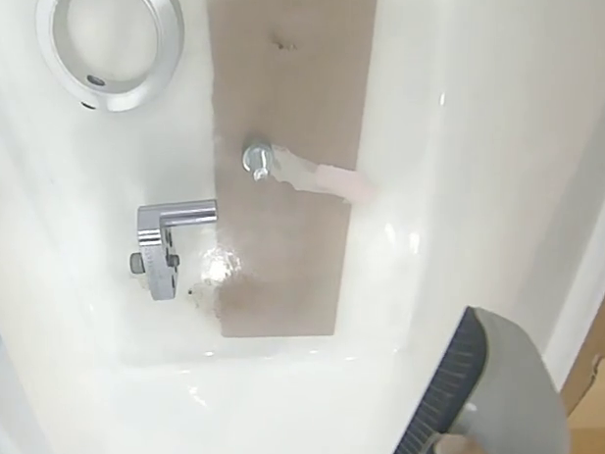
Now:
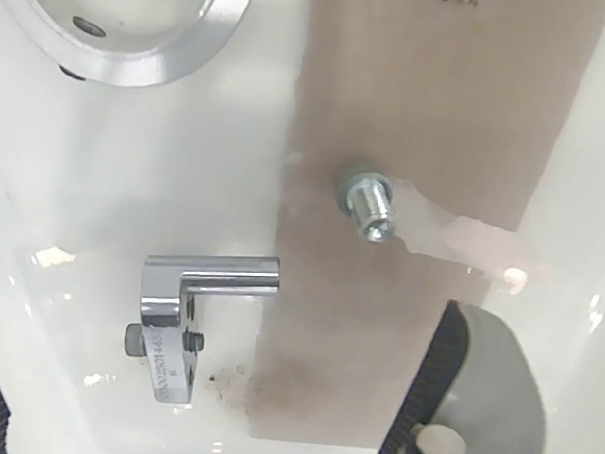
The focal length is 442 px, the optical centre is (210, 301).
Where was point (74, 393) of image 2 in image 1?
[97, 315]
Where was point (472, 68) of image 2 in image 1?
[304, 80]
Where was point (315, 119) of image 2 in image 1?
[225, 115]
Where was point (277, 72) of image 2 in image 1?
[200, 91]
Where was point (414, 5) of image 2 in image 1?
[265, 52]
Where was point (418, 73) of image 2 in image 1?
[276, 85]
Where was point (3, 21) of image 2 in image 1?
[47, 79]
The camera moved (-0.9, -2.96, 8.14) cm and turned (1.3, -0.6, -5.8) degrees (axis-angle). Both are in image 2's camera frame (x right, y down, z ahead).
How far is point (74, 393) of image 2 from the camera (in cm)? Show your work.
Same point in image 1: (97, 315)
Lens distortion: small
With the camera's turn undone = (97, 315) rotated by (-1.3, 0.6, 5.8) degrees = (100, 314)
Shift in y = 314 - 393 = -79 px
Pixels from centre = 314 - 301 = 13 px
Depth = (focal length · move down - pixels from centre · move ahead) / shift = (442 · (-2.96) - 13 · 8.14) / (-79) = (-1308.32 - 105.82) / (-79) = -1414.14 / (-79) = 17.9 cm
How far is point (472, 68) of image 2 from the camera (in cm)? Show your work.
Same point in image 1: (304, 80)
Lens distortion: small
With the camera's turn undone = (304, 80) rotated by (-1.3, 0.6, 5.8) degrees = (329, 103)
Shift in x = 329 - 472 = -143 px
Pixels from centre = 329 - 210 = 119 px
Depth = (focal length · move right - pixels from centre · move ahead) / shift = (442 · (-0.9) - 119 · 8.14) / (-143) = (-397.8 - 968.66) / (-143) = -1366.46 / (-143) = 9.6 cm
